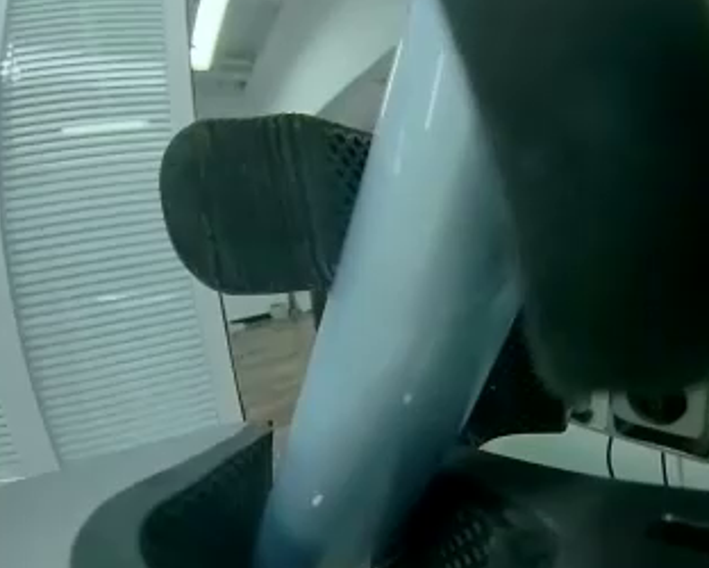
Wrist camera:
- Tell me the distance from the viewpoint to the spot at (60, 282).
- about 57.9 cm
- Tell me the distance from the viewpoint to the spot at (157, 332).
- about 70.2 cm
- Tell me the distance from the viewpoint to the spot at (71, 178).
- about 57.1 cm
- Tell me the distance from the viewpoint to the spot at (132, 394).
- about 67.7 cm
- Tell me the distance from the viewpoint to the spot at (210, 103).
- about 370.6 cm
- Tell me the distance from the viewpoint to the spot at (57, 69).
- about 51.5 cm
